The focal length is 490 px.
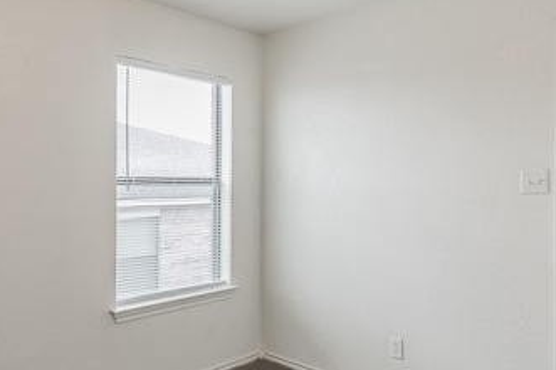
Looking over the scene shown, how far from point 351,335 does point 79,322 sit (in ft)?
5.63

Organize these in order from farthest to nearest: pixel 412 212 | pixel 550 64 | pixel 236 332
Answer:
pixel 236 332 → pixel 412 212 → pixel 550 64

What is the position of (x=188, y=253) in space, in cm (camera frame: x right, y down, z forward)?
(-63, 48, 340)

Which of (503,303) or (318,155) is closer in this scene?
(503,303)

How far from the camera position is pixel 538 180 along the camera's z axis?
2495mm

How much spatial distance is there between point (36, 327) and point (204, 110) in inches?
69.7

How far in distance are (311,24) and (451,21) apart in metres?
1.02

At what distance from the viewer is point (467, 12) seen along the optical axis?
2744 mm

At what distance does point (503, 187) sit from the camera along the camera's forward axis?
2622mm

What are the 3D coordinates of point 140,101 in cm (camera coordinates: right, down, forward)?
(-88, -53, 308)

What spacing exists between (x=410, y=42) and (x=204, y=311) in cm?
221

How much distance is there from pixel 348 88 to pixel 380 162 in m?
0.55

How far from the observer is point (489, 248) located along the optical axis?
2671 mm

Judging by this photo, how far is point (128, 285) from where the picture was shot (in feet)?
9.95

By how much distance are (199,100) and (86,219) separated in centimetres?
119

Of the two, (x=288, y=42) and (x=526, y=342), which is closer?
(x=526, y=342)

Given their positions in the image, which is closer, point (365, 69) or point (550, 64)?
point (550, 64)

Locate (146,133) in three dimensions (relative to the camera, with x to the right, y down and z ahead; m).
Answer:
(-0.84, -0.33, 3.13)

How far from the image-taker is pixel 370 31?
3167 mm

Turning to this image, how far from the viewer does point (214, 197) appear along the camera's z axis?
141 inches

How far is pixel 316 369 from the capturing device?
347 centimetres

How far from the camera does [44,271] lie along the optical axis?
8.46 feet

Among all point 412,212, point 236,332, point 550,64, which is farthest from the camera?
point 236,332
